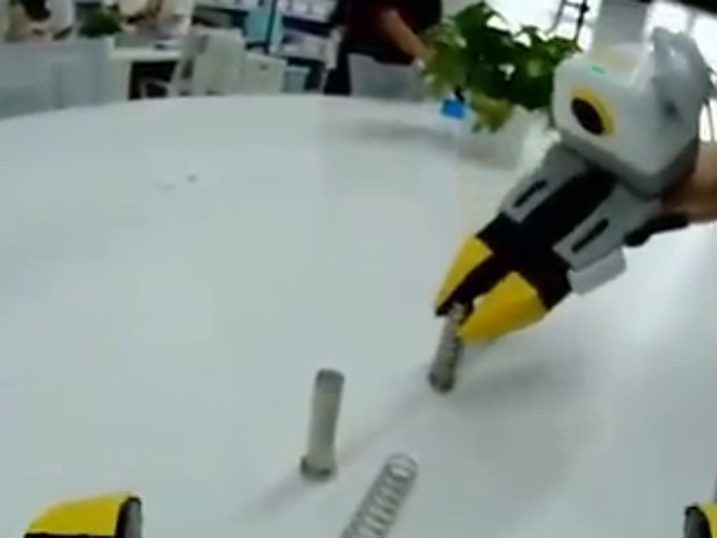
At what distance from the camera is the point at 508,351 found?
320mm

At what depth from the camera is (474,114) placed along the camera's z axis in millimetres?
894

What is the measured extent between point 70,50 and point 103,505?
1.182 meters

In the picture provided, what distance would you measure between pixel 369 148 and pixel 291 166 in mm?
223

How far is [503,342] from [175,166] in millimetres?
470

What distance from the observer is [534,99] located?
33.55 inches

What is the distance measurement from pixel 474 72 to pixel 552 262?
2.530ft

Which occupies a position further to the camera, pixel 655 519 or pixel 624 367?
pixel 624 367

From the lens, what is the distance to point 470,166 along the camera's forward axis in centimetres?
84.4

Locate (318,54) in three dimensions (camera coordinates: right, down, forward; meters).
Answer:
(-0.488, -2.298, 4.744)

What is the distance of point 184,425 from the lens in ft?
0.723

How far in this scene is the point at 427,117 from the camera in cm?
136.7

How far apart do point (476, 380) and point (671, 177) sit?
0.560ft

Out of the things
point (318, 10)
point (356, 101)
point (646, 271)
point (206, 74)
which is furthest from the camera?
point (318, 10)

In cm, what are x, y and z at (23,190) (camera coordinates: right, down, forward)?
(-39.6, -9.3, 44.9)

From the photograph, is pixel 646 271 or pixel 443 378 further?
pixel 646 271

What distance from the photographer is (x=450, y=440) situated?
23.8cm

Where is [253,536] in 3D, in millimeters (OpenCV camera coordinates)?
(-47, 110, 172)

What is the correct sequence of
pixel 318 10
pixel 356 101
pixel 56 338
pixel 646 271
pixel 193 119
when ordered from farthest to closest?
pixel 318 10
pixel 356 101
pixel 193 119
pixel 646 271
pixel 56 338

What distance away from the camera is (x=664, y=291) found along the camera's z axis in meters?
0.474

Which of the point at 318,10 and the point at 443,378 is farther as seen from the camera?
the point at 318,10

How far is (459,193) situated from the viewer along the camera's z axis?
0.665 meters

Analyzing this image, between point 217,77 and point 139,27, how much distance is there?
0.965 meters
